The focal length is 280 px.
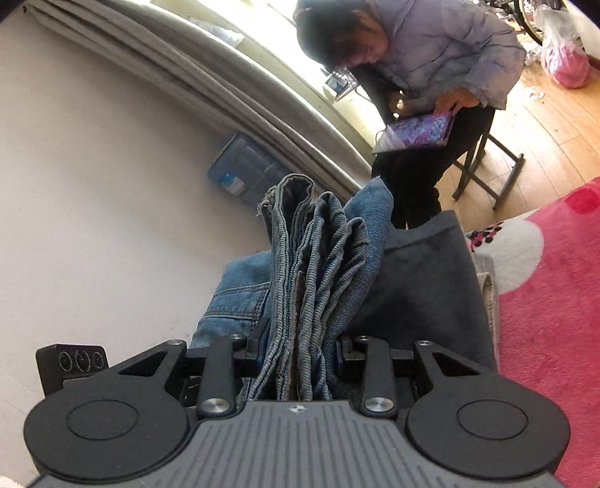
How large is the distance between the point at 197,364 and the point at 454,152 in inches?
28.23

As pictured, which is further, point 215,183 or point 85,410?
point 215,183

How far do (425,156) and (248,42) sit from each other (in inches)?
39.77

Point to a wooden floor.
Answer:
(544,124)

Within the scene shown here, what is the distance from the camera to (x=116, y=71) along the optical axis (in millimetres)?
872

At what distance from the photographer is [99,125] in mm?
817

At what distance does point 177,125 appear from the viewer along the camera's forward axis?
1.050 m

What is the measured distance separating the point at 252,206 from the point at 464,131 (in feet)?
2.661

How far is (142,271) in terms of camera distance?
2.807 feet

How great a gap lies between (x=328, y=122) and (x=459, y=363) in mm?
1094

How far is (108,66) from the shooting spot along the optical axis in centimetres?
84.3

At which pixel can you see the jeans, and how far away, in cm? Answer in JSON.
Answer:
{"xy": [319, 270], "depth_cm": 11.1}

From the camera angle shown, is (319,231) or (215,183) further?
(215,183)

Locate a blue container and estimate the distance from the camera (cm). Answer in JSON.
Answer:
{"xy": [244, 173], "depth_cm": 100.2}

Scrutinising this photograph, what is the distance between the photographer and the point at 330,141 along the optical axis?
1031 mm

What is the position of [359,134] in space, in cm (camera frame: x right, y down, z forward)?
(30.3, -60.5, 127.2)

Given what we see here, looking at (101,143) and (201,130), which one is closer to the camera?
(101,143)

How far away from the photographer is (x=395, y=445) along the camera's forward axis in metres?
0.043

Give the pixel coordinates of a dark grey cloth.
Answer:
(424,285)

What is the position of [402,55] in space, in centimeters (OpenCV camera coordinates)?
(25.4, -49.0, 51.7)

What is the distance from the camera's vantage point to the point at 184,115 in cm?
107.7
